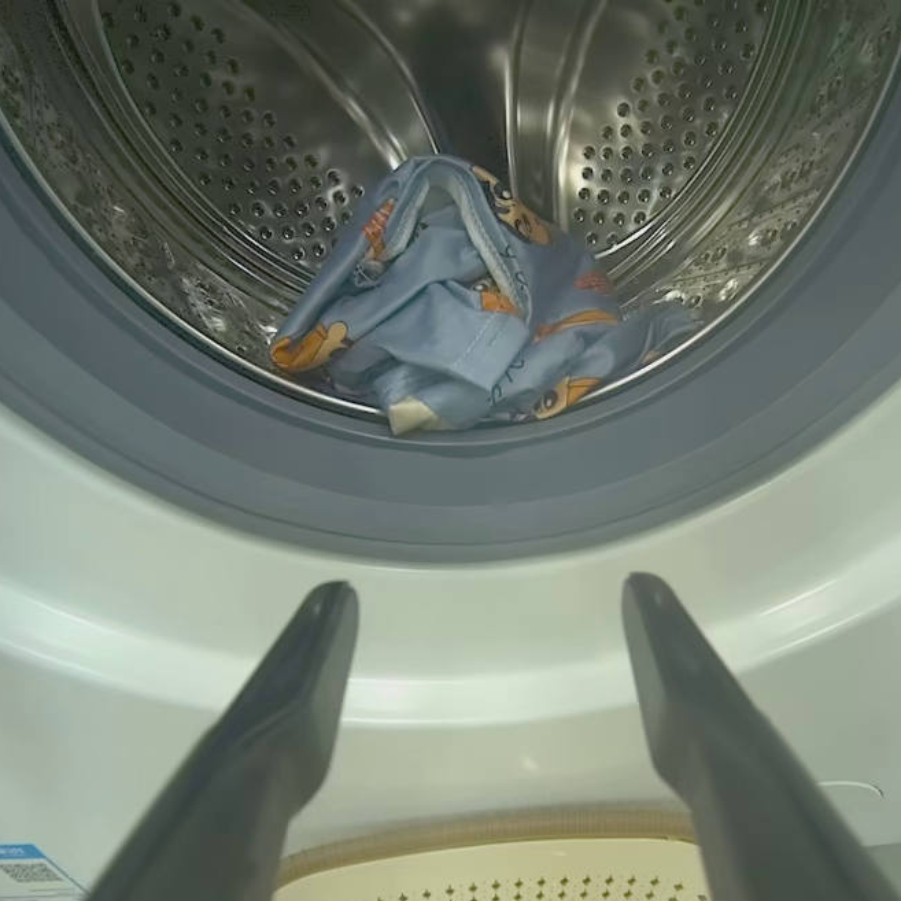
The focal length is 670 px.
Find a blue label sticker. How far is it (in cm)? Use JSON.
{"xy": [4, 875], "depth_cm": 36.7}
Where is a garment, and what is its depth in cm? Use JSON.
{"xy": [455, 327], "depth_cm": 26.6}
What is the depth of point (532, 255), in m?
0.292
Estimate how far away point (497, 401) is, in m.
0.273
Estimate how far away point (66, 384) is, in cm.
20.0
